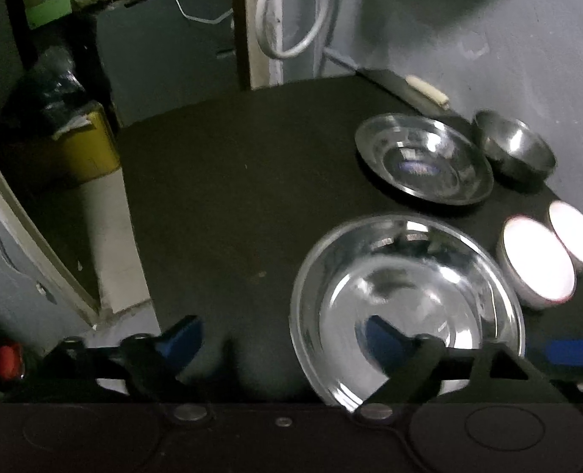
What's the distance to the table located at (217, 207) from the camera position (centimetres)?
Around 28.4 centimetres.
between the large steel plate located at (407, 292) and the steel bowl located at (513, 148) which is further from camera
My answer is the steel bowl.
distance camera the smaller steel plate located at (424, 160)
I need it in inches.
13.0 inches or so.
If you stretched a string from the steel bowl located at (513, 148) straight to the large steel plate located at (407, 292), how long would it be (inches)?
11.6 inches
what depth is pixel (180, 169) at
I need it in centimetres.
It's roughly 31.9 centimetres from the lens.
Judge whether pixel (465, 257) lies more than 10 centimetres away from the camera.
Yep.
